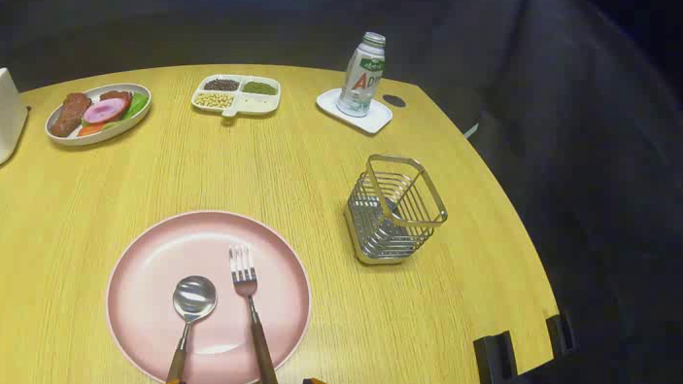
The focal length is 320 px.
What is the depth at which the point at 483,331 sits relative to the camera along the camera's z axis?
0.386 m

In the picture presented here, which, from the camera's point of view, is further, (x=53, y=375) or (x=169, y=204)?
(x=169, y=204)

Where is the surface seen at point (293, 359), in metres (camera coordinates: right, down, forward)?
(-0.042, 0.199, 0.288)

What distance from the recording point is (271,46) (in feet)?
2.388

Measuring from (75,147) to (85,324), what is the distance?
0.372m

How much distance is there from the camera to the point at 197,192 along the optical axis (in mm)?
409

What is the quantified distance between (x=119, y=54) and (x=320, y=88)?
0.513 metres

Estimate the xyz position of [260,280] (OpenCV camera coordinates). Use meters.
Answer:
(-0.090, 0.114, 0.338)

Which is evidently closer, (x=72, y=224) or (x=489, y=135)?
(x=72, y=224)

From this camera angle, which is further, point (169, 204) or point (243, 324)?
point (169, 204)

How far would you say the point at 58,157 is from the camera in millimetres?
390

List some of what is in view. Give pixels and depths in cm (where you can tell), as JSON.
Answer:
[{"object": "fork", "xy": [254, 328]}, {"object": "spoon", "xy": [190, 307], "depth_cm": 28.3}, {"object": "divided snack tray", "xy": [236, 93], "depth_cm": 60.1}, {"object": "pink plate", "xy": [139, 308], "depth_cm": 26.6}, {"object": "bottle", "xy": [362, 74], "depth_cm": 56.7}, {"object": "wire cutlery holder", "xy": [393, 209]}]

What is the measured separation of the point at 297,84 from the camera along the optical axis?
2.334 feet

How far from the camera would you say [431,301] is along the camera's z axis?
394mm

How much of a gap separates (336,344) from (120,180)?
1.302 feet

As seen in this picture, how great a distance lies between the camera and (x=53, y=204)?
32.5cm

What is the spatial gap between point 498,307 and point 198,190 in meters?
0.491

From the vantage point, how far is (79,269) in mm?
276
